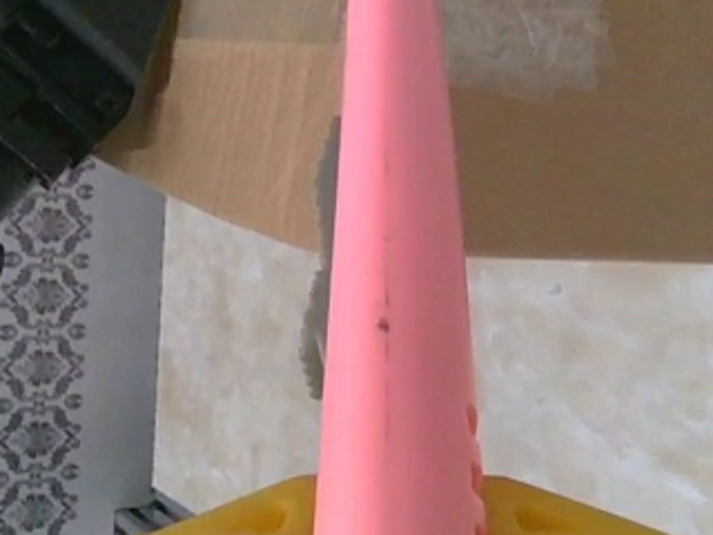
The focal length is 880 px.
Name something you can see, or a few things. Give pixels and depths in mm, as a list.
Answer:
- pink cutter [393,203]: 86 mm

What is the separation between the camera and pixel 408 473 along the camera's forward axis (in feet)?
0.240

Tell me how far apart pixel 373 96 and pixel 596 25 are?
0.120 m

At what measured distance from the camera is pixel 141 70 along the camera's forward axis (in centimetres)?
25.8

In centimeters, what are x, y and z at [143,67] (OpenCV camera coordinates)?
(-6.3, -6.0, 25.9)

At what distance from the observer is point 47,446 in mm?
759

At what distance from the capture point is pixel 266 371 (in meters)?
0.560

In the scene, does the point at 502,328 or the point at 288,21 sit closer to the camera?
the point at 288,21

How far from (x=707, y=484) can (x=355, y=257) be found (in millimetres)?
247

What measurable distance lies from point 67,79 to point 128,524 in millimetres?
596

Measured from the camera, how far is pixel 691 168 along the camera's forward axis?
22.6 cm

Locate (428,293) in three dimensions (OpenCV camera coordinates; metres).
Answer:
(0.007, 0.002, 0.082)

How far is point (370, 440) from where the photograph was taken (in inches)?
2.96

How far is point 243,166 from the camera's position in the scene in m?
0.210

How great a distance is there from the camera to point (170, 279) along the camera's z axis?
704mm

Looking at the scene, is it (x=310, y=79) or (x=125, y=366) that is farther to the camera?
(x=125, y=366)

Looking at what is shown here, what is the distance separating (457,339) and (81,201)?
72.9 centimetres

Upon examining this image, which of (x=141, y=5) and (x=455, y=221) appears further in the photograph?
(x=141, y=5)
